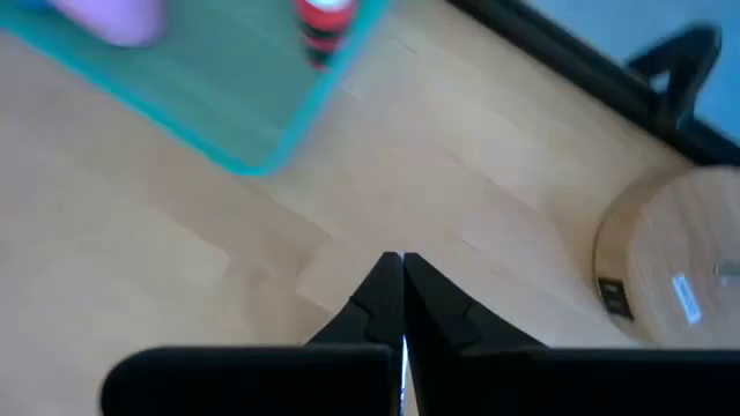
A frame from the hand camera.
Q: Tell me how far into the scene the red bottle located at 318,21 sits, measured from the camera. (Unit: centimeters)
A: 20.0 cm, roughly.
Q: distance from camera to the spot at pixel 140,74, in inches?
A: The camera is 10.2 in from the spot at pixel 140,74.
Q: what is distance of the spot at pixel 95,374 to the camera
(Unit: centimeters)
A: Approximately 24.8 cm.
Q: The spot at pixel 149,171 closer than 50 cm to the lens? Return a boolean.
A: true
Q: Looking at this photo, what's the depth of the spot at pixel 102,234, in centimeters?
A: Estimated at 25.2 cm.
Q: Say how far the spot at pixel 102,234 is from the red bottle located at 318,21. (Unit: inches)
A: Roughly 7.9 in in a straight line.
